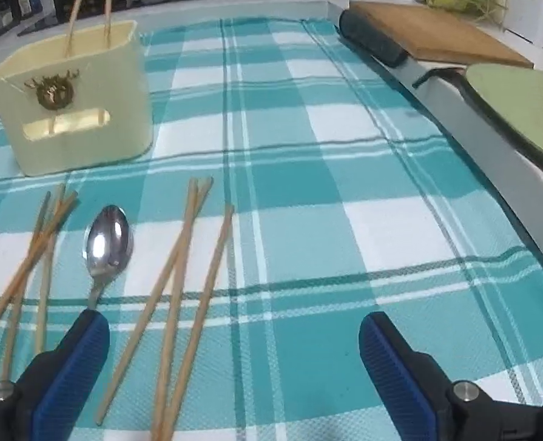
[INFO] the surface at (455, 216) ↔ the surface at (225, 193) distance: 20.8 centimeters
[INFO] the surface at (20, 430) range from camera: 5.7 centimeters
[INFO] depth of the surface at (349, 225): 29.7 centimeters
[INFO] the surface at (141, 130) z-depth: 36.6 centimeters
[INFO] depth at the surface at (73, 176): 35.2 centimeters
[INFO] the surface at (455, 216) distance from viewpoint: 30.3 centimeters
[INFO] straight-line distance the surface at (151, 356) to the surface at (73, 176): 23.4 centimeters
